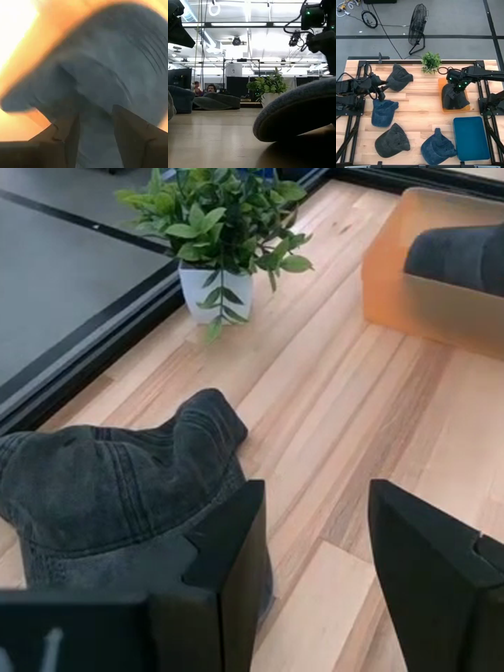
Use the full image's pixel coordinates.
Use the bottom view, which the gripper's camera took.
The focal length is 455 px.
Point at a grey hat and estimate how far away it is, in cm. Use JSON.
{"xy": [114, 497], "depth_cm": 27.0}
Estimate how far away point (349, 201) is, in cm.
64.2
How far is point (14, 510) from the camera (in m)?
0.279
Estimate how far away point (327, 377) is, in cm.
41.7
